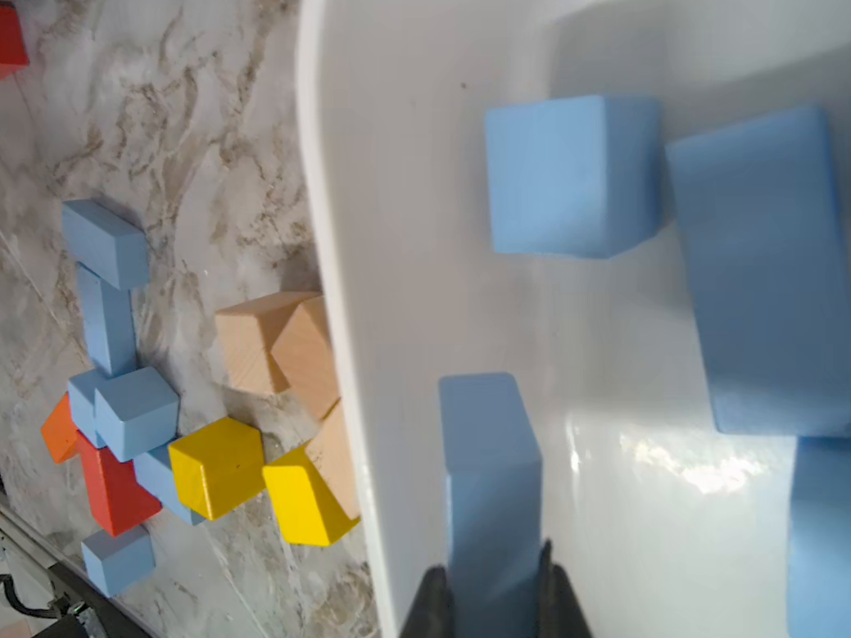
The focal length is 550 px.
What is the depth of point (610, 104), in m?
0.106
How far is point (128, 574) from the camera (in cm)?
37.4
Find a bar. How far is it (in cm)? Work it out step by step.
Location: (485, 457)
Edge pixels: (447, 576), (538, 573)
Apparent size = √((538 − 447)² + (576 − 573)²) = 91 px
True size ≈ 1.4 cm
Distance = focal length × true size ÷ apparent size = 550 × 1.4 ÷ 91 = 8.5 cm
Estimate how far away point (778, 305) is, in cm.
10.8
